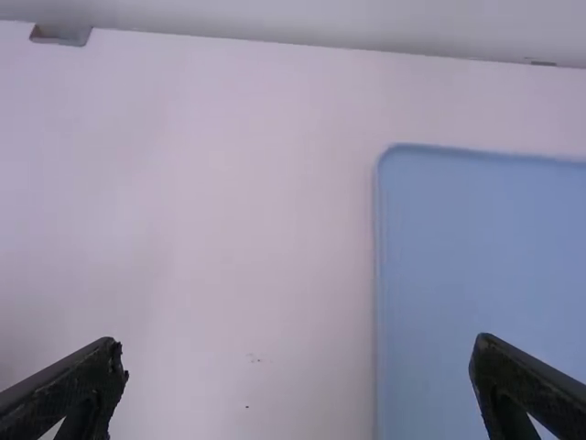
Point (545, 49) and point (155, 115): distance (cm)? Approx. 45.2 centimetres
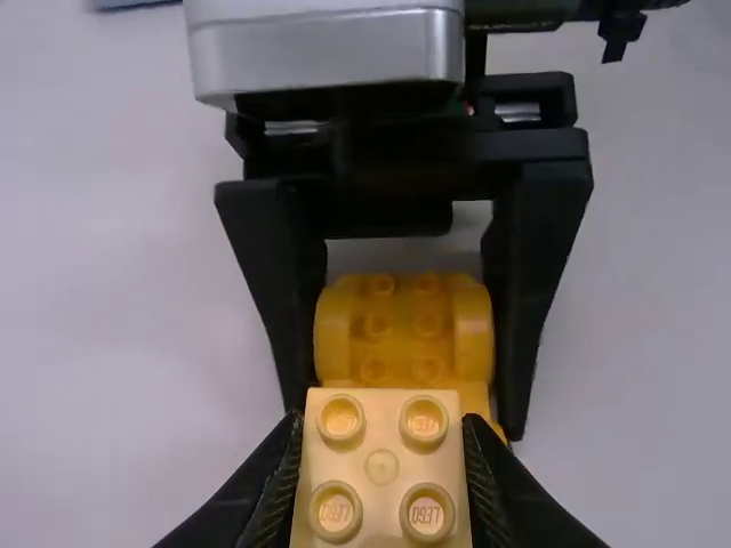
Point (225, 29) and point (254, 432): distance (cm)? Approx. 12.7 centimetres
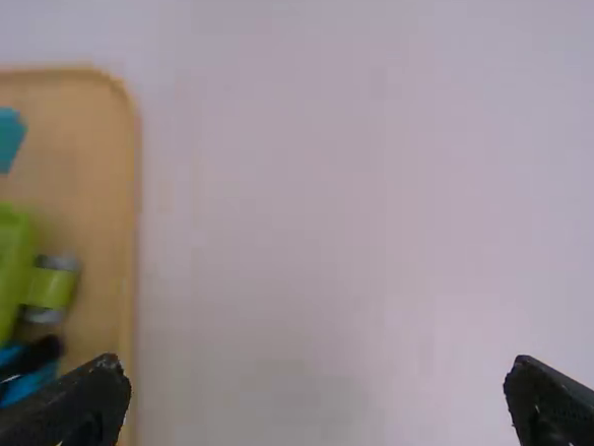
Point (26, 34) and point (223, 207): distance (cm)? Approx. 17.1 centimetres
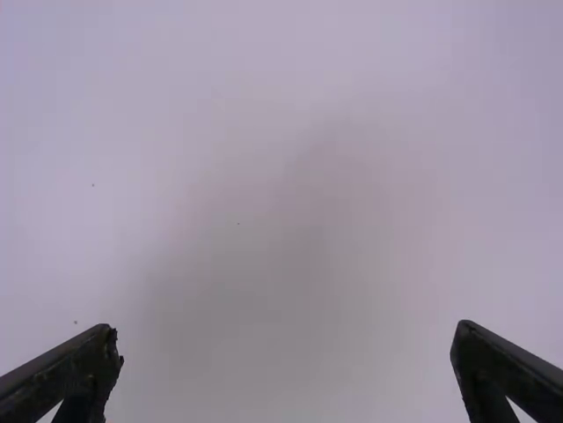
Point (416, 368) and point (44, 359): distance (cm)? Approx. 18.0 centimetres
